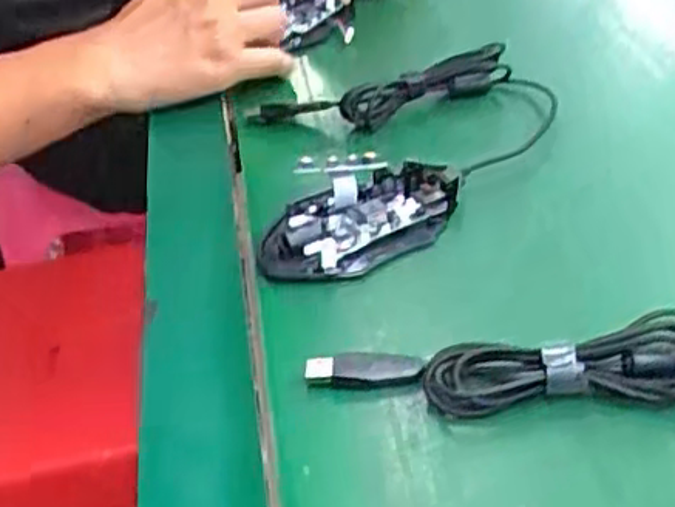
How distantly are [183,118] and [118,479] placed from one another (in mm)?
332

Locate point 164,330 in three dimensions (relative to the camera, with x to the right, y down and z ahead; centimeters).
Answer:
(-8.3, 3.7, 43.6)

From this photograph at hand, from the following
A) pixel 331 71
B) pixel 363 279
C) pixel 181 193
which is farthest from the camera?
pixel 331 71

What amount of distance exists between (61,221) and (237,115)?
25.96 inches

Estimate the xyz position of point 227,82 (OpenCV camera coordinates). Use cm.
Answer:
(-7.9, -12.3, 65.4)

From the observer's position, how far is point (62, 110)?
0.611 m

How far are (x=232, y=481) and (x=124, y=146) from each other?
0.674 metres

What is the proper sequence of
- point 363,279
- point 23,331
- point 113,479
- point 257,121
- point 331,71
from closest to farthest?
point 363,279 → point 257,121 → point 331,71 → point 113,479 → point 23,331

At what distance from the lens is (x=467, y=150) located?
1.799 ft

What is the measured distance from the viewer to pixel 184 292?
0.457 metres

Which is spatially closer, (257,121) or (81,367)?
(257,121)

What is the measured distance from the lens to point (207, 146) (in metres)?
0.568

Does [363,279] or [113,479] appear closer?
[363,279]

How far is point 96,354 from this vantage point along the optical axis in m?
1.019

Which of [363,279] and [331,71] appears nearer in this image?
[363,279]

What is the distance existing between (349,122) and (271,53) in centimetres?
9.8

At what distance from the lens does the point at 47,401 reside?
3.417ft

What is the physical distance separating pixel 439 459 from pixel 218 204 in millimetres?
206

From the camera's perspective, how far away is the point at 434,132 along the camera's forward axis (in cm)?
57.9

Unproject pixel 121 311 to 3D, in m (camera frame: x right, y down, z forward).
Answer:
(-0.235, 0.063, 0.986)

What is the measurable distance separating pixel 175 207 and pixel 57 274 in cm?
51.9

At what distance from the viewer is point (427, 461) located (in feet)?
1.243

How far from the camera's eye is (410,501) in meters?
0.365
